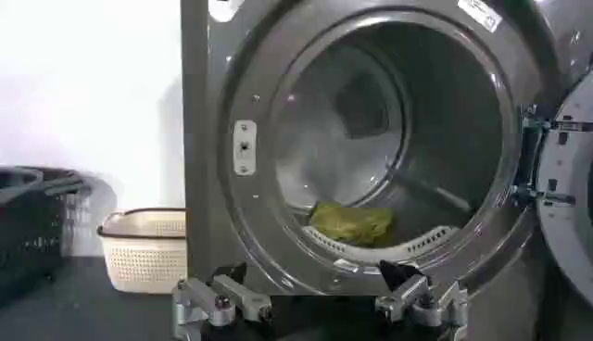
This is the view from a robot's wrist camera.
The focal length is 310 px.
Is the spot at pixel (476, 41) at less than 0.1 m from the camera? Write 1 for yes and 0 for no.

0

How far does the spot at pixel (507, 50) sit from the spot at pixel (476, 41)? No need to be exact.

0.02 m.

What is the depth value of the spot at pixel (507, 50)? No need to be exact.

0.16 m.

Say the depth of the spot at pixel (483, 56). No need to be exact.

0.16 m.

